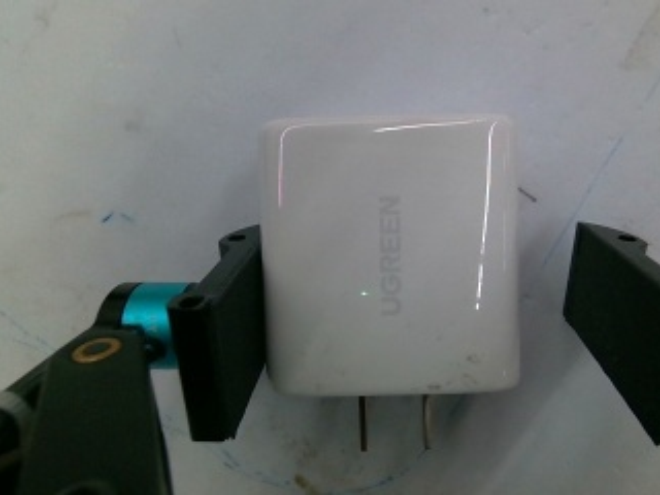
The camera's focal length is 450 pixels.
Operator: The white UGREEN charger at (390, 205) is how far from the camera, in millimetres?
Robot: 76
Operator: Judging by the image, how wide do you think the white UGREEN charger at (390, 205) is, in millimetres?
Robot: 42
